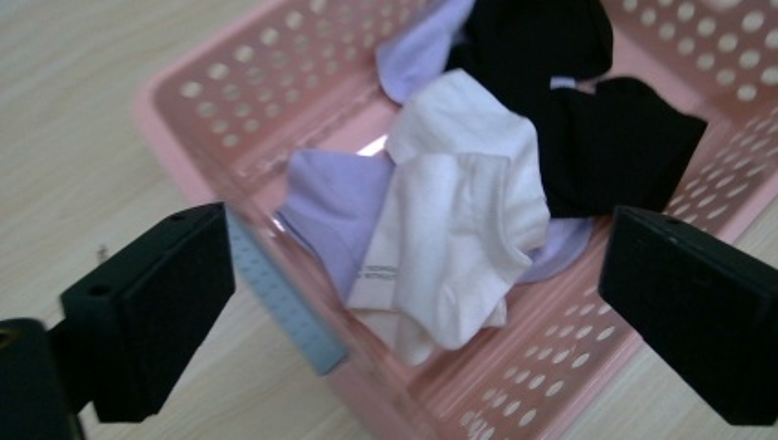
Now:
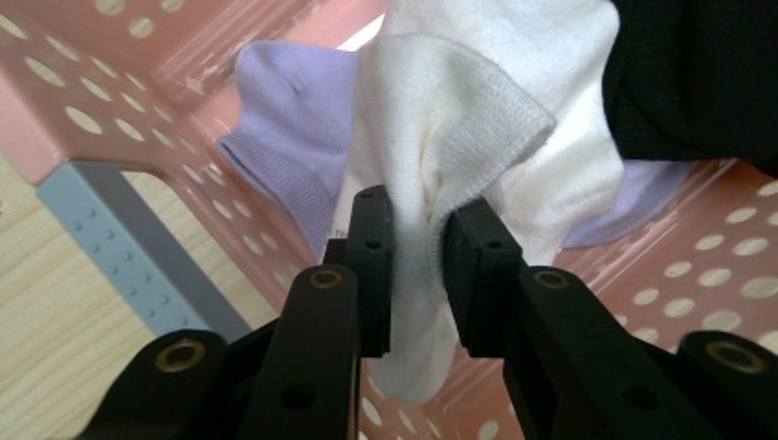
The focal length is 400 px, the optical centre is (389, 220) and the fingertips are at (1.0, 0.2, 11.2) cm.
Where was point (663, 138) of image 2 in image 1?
[565, 203]
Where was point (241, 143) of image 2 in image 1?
[289, 212]
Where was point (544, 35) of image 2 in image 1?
[492, 140]
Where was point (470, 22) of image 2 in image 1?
[448, 137]
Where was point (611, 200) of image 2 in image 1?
[544, 238]
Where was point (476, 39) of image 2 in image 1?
[454, 146]
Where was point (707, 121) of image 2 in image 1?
[590, 191]
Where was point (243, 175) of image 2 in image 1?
[290, 234]
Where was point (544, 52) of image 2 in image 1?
[494, 149]
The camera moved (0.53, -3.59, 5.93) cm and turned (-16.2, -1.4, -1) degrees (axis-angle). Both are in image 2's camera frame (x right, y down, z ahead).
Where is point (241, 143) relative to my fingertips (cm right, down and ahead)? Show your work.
In image 1: (289, 212)
Lens distortion: small
With the camera's turn undone = (289, 212) rotated by (16.2, 1.4, 1) degrees = (296, 94)
Shift in x = 296 − 241 = 55 px
Pixels from centre = 296 − 389 = -93 px
Depth = (focal length × move right − pixels from centre × move ahead) / shift = (400 × 0.53 − (-93) × 5.93) / 55 = (212 − (-551.49)) / 55 = 763.49 / 55 = 13.9 cm
Right of the camera = (x − centre x) × depth / focal length = (241 − 389) × 13.9 / 400 = -5.1 cm
Down from the camera = (y − centre y) × depth / focal length = (143 − 220) × 13.9 / 400 = -2.7 cm
Offset = (right, down, depth) − fingertips = (-5.1, -2.7, 13.9) − (1.0, 0.2, 11.2) = (-6.1, -2.9, 2.7) cm
Between the fingers? no
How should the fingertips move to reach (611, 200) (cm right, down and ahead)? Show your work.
In image 1: (544, 238)
Lens distortion: small
With the camera's turn undone = (544, 238) rotated by (16.2, 1.4, 1) degrees = (560, 126)
Shift in y = 126 − 200 = -74 px
Pixels from centre = 126 − 220 = -94 px
Depth = (focal length × move down − pixels from centre × move ahead) / shift = (400 × (-3.59) − (-94) × 5.93) / (-74) = (-1436 − (-557.42)) / (-74) = -878.58 / (-74) = 11.9 cm
Right of the camera = (x − centre x) × depth / focal length = (611 − 389) × 11.9 / 400 = 6.6 cm
Down from the camera = (y − centre y) × depth / focal length = (200 − 220) × 11.9 / 400 = -0.6 cm
Offset = (right, down, depth) − fingertips = (6.6, -0.6, 11.9) − (1.0, 0.2, 11.2) = (5.6, -0.8, 0.7) cm
Between the fingers? no
